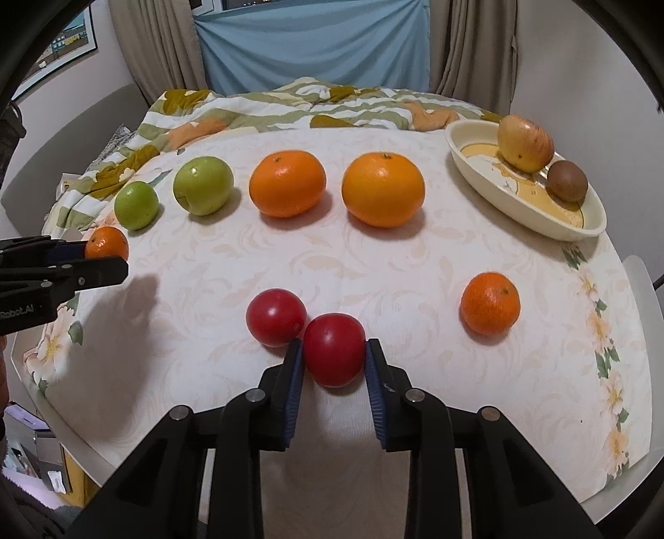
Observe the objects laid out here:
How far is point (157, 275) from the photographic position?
0.173 m

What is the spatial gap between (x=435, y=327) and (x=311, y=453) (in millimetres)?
95

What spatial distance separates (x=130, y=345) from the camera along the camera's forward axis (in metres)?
0.139

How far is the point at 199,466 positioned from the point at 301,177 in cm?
16.8

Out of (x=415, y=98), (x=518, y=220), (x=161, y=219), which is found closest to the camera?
(x=518, y=220)

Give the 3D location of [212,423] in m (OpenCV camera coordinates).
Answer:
(-0.038, 0.045, 0.066)

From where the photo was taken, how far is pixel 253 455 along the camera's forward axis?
5.3cm

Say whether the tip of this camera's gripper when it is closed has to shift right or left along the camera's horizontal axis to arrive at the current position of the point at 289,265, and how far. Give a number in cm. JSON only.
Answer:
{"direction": "left", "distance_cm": 2.9}

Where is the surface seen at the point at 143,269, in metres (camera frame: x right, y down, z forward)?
(-0.165, -0.012, 0.179)

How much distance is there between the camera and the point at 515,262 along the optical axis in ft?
0.506

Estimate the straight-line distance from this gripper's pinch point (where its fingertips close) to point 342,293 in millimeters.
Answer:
38

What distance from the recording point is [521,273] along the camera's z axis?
0.149m

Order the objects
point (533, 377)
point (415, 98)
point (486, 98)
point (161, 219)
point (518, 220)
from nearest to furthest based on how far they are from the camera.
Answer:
point (533, 377)
point (518, 220)
point (161, 219)
point (415, 98)
point (486, 98)

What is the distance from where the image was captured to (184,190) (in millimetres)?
174

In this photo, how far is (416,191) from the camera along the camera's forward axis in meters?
0.150

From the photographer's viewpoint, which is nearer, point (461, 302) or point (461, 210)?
point (461, 302)

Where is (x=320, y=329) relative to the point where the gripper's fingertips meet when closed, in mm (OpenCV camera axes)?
(-7, -16, -18)

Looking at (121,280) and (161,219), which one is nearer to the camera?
(121,280)

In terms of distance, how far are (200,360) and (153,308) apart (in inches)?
2.57

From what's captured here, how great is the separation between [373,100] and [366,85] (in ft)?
1.773

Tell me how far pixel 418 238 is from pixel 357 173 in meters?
0.062

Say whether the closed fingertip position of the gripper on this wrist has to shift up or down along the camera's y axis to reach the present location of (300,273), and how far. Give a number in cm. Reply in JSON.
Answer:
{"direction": "up", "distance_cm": 4.3}

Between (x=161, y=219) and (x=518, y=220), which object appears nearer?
(x=518, y=220)

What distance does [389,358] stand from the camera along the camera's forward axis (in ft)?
0.419

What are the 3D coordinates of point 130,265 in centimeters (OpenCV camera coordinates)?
(-18.9, -1.7, 18.4)

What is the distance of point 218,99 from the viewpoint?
688 millimetres

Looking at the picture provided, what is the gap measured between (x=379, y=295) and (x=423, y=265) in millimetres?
37
